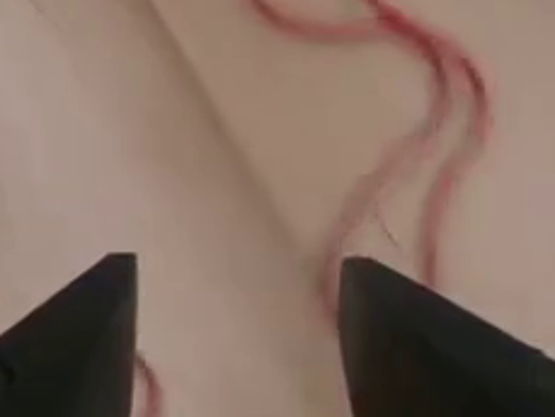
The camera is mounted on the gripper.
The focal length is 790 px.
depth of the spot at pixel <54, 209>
214 mm
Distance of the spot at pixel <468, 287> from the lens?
205 mm
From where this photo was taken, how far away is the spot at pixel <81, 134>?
221 mm
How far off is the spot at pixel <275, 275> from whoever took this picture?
207 mm
